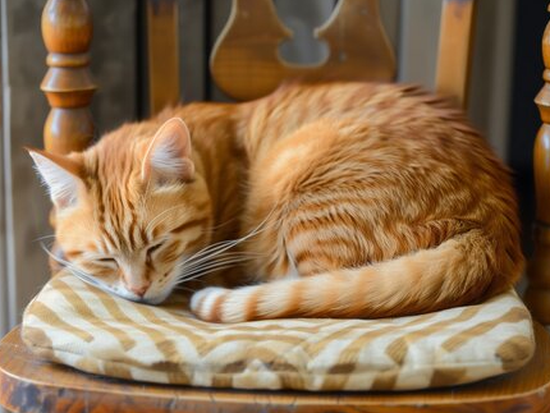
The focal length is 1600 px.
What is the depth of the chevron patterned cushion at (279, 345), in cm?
122.0
